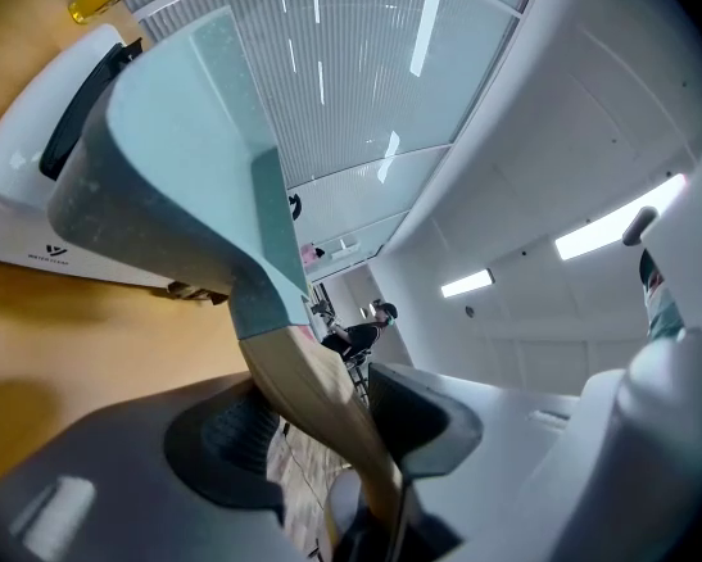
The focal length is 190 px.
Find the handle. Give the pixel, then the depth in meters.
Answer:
[308, 391], 0.067 meters

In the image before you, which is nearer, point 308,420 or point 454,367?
point 308,420

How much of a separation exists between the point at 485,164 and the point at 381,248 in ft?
7.22

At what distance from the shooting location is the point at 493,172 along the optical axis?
6.468 ft

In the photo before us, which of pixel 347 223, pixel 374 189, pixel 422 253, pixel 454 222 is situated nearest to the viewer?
pixel 374 189

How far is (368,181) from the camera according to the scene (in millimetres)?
1489

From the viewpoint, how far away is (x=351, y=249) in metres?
2.99

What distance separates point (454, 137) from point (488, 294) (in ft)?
8.12

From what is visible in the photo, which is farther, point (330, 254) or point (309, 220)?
point (330, 254)

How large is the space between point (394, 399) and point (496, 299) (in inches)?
138.85

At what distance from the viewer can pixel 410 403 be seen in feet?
0.22

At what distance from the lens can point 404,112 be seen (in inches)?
35.53

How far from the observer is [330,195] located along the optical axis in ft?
4.76

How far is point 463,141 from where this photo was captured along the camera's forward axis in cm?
135.4

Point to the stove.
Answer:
[26, 193]

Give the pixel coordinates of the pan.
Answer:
(180, 166)

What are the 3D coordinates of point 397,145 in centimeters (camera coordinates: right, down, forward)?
(34.0, -94.5, 118.2)

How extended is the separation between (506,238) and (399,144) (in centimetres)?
208.8

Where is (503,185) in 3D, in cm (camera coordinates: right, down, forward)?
(191.7, -116.1, 194.2)

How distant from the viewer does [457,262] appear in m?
3.06
